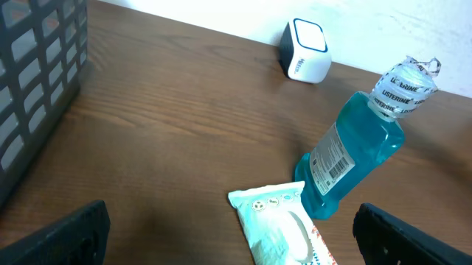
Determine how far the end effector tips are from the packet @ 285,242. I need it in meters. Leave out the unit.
0.131
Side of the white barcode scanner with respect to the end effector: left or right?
right
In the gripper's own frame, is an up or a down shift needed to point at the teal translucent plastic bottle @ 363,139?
down
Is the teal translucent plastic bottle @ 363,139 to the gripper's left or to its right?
right
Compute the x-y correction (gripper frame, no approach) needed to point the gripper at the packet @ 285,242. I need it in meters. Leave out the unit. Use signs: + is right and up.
(0.042, -0.102)
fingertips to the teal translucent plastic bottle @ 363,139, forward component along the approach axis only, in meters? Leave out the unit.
0.116
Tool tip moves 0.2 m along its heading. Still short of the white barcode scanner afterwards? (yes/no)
yes
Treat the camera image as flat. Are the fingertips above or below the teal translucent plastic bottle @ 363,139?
below
